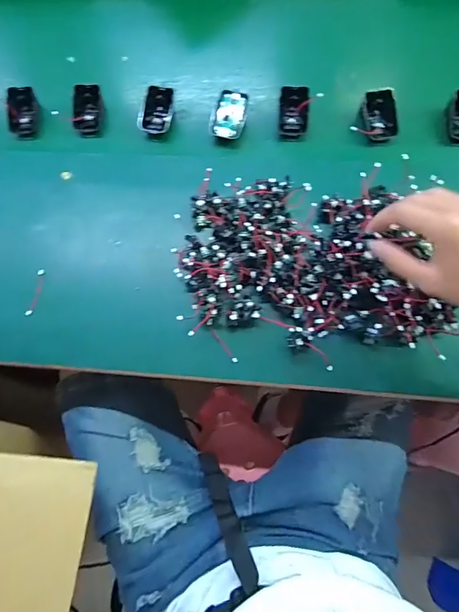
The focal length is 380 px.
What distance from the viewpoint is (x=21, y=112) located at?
50.8cm

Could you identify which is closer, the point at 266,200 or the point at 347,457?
the point at 266,200

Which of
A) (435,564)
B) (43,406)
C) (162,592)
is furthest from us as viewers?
(435,564)

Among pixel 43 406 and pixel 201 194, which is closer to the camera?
pixel 201 194

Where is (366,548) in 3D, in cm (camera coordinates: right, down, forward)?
(16.0, 27.8, 53.0)

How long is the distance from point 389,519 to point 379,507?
0.061ft

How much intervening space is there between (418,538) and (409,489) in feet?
0.37

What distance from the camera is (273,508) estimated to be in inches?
20.50

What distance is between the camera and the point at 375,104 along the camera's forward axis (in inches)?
20.10

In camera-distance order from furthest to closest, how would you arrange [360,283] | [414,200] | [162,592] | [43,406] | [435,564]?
[435,564] → [43,406] → [162,592] → [360,283] → [414,200]

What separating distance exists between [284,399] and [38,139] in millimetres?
667

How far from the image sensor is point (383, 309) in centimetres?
45.2

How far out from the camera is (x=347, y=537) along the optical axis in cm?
52.5

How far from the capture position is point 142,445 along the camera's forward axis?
1.785 feet

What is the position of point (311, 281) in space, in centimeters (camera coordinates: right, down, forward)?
(9.2, -3.7, 44.6)

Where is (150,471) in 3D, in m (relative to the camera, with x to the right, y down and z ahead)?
(-0.108, 0.206, 0.540)

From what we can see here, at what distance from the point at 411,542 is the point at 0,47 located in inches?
72.66

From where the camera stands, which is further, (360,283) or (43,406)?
(43,406)

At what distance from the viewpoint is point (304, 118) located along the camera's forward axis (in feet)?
1.68

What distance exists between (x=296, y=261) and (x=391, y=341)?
0.14 metres

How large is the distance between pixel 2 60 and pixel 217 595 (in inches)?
56.83

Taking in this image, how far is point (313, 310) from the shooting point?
0.45 m

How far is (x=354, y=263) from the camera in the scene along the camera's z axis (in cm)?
45.9
